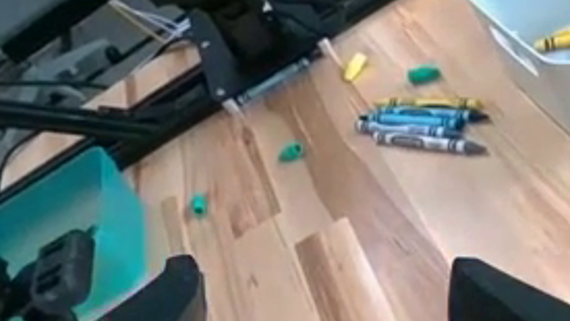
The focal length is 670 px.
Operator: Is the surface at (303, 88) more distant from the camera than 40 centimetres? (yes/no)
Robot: yes
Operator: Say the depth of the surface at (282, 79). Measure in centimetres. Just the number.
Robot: 64
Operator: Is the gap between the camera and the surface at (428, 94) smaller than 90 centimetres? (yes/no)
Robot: yes
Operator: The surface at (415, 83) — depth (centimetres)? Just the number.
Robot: 54
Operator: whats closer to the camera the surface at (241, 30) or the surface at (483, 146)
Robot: surface at (483, 146)
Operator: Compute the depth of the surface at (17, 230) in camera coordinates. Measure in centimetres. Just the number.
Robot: 63
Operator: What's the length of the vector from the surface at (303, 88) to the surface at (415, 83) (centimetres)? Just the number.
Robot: 12
